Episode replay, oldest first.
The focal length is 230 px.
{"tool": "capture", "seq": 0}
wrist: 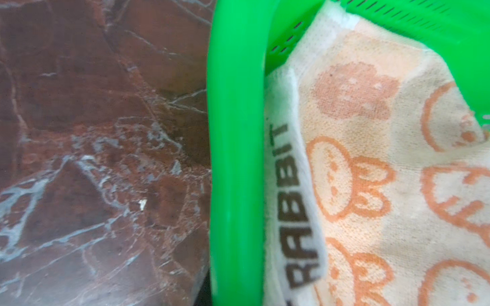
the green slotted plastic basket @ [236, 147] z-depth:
5.8 centimetres.
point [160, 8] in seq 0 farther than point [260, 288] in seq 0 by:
7.4 centimetres.
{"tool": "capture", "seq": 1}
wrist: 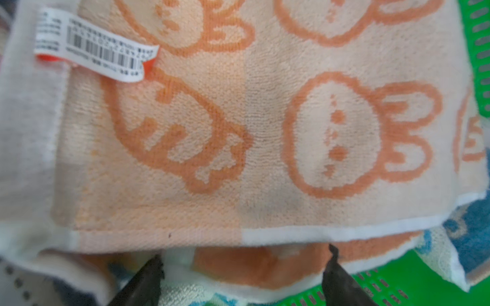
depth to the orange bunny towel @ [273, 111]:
9.5 centimetres.
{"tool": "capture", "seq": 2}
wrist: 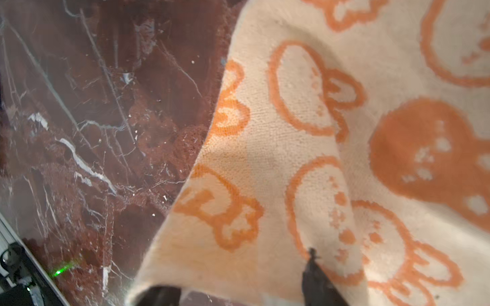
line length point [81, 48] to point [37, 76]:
10.5 centimetres.
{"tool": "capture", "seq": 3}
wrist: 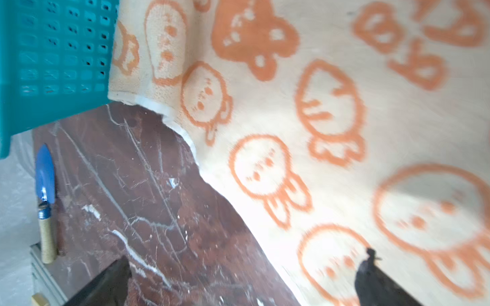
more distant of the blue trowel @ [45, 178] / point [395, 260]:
The blue trowel @ [45, 178].
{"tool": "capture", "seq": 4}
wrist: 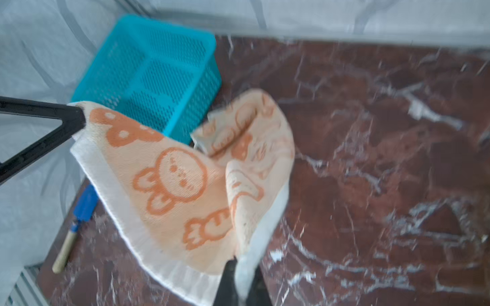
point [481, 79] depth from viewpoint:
31.8 centimetres.
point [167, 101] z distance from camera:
55.1 centimetres.
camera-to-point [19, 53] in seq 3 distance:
12.8 centimetres.
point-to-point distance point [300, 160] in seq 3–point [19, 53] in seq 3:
18.0 centimetres.
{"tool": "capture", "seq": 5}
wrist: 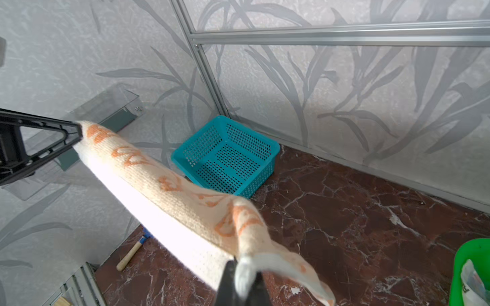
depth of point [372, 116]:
59.9 centimetres.
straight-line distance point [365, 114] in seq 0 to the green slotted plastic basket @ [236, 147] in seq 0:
12.0 centimetres.
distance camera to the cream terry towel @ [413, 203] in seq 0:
14.1 centimetres.
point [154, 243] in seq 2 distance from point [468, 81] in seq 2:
14.9 centimetres.
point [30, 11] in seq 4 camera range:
47.2 centimetres.
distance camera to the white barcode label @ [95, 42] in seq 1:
7.4 centimetres.
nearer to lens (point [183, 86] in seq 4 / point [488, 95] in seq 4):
Point [488, 95] in seq 4.
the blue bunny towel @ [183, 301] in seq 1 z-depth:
11.7 centimetres.
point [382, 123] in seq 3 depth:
12.0 centimetres.
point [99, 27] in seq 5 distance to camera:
61.5 centimetres.
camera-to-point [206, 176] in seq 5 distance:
86.9 centimetres.
